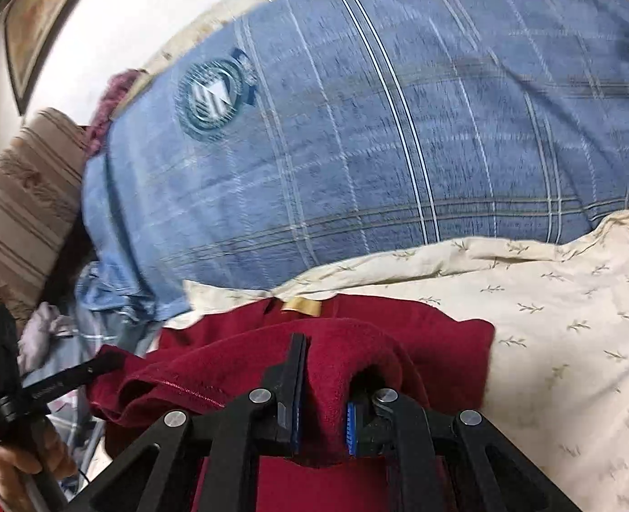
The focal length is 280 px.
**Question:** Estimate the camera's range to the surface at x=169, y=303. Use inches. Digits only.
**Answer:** 20.4

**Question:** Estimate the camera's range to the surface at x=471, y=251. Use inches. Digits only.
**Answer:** 11.0

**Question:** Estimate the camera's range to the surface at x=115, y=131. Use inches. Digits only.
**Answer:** 17.4

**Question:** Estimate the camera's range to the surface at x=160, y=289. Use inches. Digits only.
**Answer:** 19.9

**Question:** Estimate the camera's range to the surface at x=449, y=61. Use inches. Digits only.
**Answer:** 8.6

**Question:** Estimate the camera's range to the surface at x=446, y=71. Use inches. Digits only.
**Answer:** 8.9

